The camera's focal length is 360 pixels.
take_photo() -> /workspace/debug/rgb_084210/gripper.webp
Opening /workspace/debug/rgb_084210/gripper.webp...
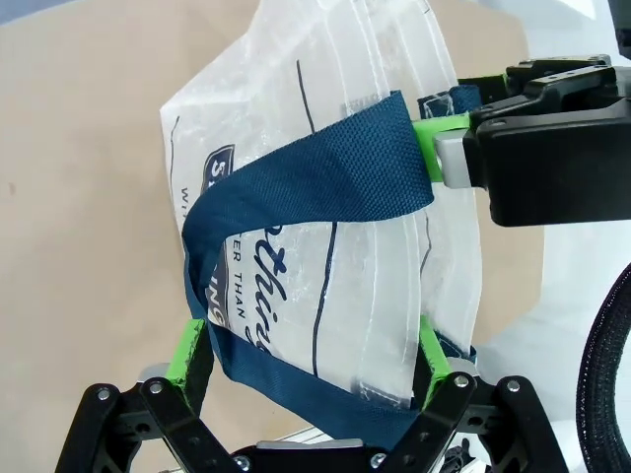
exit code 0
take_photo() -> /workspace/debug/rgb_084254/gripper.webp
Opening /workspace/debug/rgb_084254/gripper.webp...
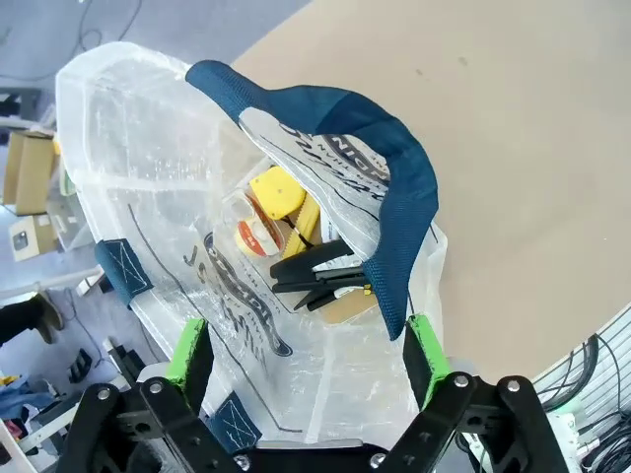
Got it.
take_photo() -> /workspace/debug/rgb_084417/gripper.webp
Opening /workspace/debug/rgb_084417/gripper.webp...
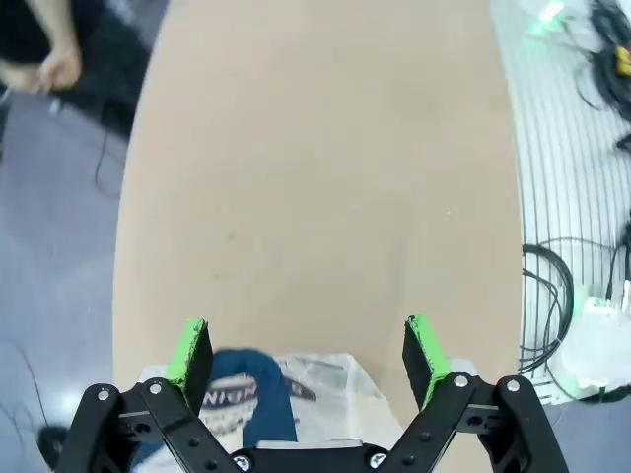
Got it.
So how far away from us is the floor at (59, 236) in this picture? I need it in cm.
124.4 centimetres

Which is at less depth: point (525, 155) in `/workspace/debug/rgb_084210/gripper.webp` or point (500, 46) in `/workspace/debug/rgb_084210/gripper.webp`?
point (525, 155) in `/workspace/debug/rgb_084210/gripper.webp`

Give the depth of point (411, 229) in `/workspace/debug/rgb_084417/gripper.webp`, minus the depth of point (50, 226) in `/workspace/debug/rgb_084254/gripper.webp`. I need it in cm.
-119.7 centimetres

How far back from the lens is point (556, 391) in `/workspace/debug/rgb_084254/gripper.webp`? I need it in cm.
49.9 centimetres

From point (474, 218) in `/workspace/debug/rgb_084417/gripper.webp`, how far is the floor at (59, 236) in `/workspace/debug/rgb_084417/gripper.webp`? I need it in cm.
148.7 centimetres

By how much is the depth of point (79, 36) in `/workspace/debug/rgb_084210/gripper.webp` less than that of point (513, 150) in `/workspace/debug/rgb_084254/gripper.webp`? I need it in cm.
10.4 centimetres

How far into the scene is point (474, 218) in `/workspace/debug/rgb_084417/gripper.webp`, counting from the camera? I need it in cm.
46.9 centimetres

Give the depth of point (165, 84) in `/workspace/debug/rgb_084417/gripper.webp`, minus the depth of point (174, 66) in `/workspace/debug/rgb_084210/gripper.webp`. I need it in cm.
17.5 centimetres

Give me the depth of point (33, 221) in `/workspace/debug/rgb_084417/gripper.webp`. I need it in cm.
125.8 centimetres

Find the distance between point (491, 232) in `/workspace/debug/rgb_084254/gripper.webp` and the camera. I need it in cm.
40.4 centimetres

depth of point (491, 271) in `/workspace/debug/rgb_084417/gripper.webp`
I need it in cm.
46.0 centimetres

